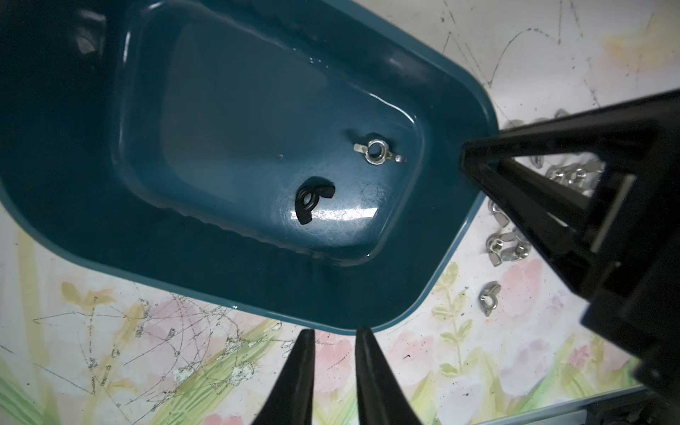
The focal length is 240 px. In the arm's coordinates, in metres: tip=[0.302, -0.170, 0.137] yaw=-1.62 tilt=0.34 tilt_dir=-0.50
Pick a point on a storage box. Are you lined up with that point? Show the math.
Storage box: pixel (228, 121)
Going straight down, the gripper lands at: (315, 246)
Offset right in the picture ~ -0.065 m
Offset up in the picture ~ 0.097 m
Picture right, in the arm's axes = (cos(yaw), sin(yaw)) = (cos(-1.62), sin(-1.62)) = (-0.049, -0.999)
Picture up, in the arm's axes = (-sin(yaw), cos(yaw)) = (0.999, -0.049)
Move = offset right * picture right + offset up * picture up = -0.065 * (-0.049, -0.999) + 0.097 * (0.999, -0.049) = (0.100, 0.060) m
Goal = tip + move = (0.302, -0.170) + (0.100, 0.060) = (0.402, -0.110) m
Length of the move = sqrt(0.100**2 + 0.060**2) = 0.117 m
Lined up (within 0.02 m)? 0.117 >= 0.02, so no
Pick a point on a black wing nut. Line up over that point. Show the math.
Black wing nut: pixel (310, 200)
Going straight down, the gripper lands at: (315, 246)
Offset right in the picture ~ -0.004 m
Offset up in the picture ~ 0.039 m
Picture right, in the arm's axes = (cos(yaw), sin(yaw)) = (cos(-1.62), sin(-1.62)) = (-0.049, -0.999)
Picture up, in the arm's axes = (-sin(yaw), cos(yaw)) = (0.999, -0.049)
Move = offset right * picture right + offset up * picture up = -0.004 * (-0.049, -0.999) + 0.039 * (0.999, -0.049) = (0.039, 0.002) m
Goal = tip + move = (0.302, -0.170) + (0.039, 0.002) = (0.341, -0.168) m
Length of the move = sqrt(0.039**2 + 0.002**2) = 0.039 m
Lined up already (within 0.02 m)? 0.039 >= 0.02, so no
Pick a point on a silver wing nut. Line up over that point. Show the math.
Silver wing nut: pixel (375, 152)
Going straight down, the gripper lands at: (315, 246)
Offset right in the picture ~ 0.050 m
Offset up in the picture ~ 0.076 m
Picture right, in the arm's axes = (cos(yaw), sin(yaw)) = (cos(-1.62), sin(-1.62)) = (-0.049, -0.999)
Picture up, in the arm's axes = (-sin(yaw), cos(yaw)) = (0.999, -0.049)
Move = offset right * picture right + offset up * picture up = 0.050 * (-0.049, -0.999) + 0.076 * (0.999, -0.049) = (0.073, -0.054) m
Goal = tip + move = (0.302, -0.170) + (0.073, -0.054) = (0.375, -0.224) m
Length of the move = sqrt(0.073**2 + (-0.054)**2) = 0.091 m
Lined up already (within 0.02 m)? 0.091 >= 0.02, so no
